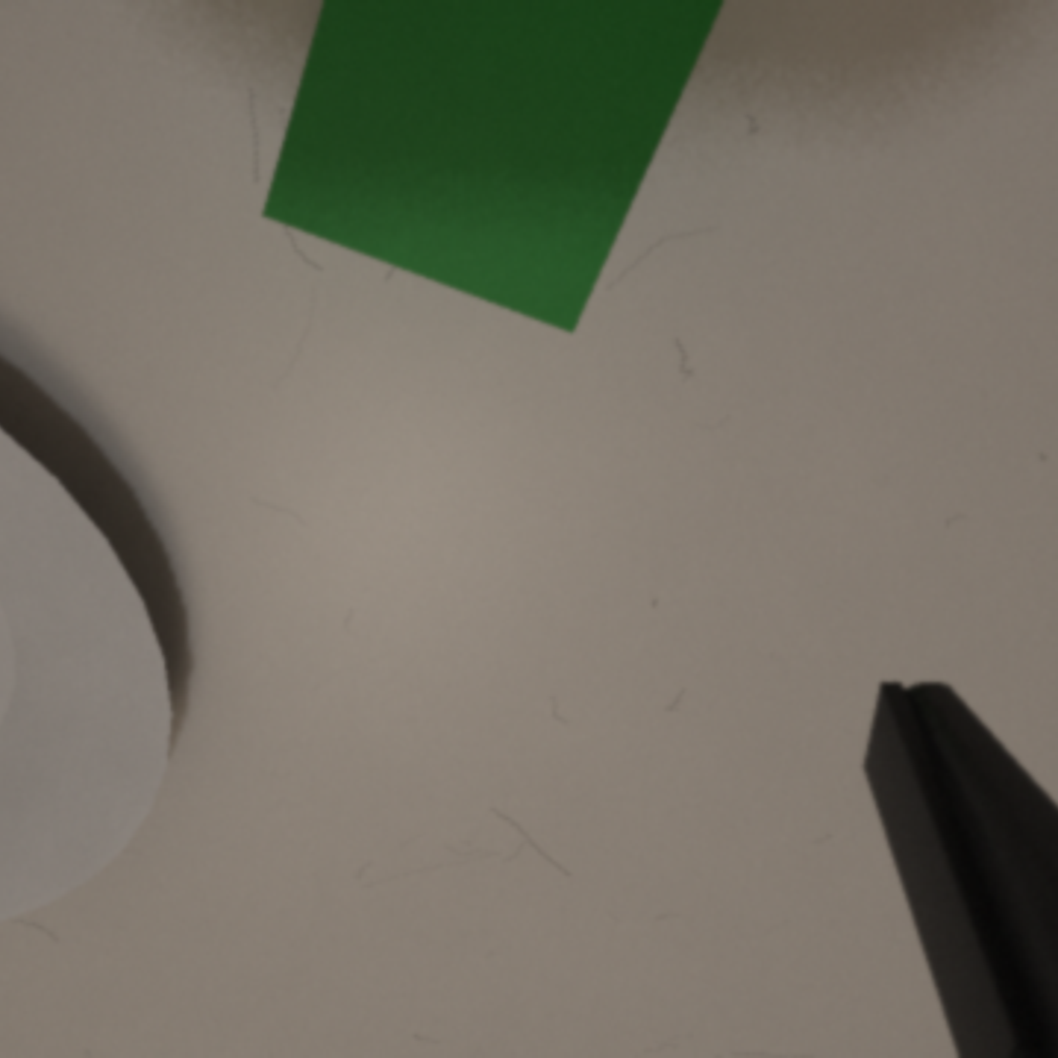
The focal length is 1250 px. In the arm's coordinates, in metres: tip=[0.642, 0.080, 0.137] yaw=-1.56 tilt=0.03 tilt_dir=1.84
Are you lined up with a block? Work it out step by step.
Block: pixel (486, 136)
Where the gripper would land: (476, 210)
Gap right in the picture: about 0.002 m
Gap up in the picture: about 0.011 m
Picture right, in the arm's axes = (cos(yaw), sin(yaw)) = (cos(-1.56), sin(-1.56)) = (0.011, -1.000)
Picture up, in the arm's axes = (-sin(yaw), cos(yaw)) = (1.000, 0.011)
Move = gap right * picture right + gap up * picture up = 0.002 * (0.011, -1.000) + 0.011 * (1.000, 0.011) = (0.011, -0.002) m
New position = tip + move = (0.642, 0.080) + (0.011, -0.002) = (0.653, 0.078) m
Distance to move = sqrt(0.011^2 + (-0.002)^2) = 0.011 m
Lined up (within 0.02 m)? 0.011 < 0.02, so yes
